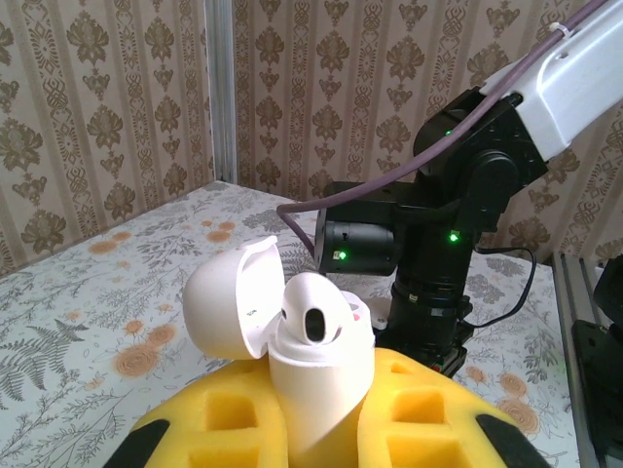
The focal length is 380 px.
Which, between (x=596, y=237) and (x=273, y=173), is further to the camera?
(x=273, y=173)

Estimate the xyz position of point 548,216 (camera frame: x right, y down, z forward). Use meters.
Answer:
(0.414, -0.031, 0.665)

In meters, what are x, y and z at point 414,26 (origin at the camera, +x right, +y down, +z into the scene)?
(0.170, -0.354, 0.642)

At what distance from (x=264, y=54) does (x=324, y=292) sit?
2.686ft

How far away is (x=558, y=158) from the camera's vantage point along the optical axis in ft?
2.046

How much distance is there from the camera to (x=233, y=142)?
90.3 cm

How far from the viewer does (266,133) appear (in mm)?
860

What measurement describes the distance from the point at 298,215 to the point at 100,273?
0.358m

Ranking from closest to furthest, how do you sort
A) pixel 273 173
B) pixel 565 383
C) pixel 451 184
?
pixel 451 184 → pixel 565 383 → pixel 273 173

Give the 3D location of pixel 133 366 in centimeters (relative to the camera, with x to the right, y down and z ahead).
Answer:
(-19.3, 14.0, 40.1)

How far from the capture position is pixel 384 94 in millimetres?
709

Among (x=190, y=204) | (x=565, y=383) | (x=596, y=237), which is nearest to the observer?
(x=565, y=383)

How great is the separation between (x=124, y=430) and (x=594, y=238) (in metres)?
0.743

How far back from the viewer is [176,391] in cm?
37.8

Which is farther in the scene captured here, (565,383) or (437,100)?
(437,100)

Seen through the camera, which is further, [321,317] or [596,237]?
[596,237]

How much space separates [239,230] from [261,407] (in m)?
0.630

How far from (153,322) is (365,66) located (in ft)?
1.856

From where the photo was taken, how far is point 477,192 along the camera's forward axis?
0.246 meters

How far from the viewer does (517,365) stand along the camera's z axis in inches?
17.25

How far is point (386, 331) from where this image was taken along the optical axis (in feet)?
1.087

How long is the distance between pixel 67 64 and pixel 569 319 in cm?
81.1

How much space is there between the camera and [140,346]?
0.425 m
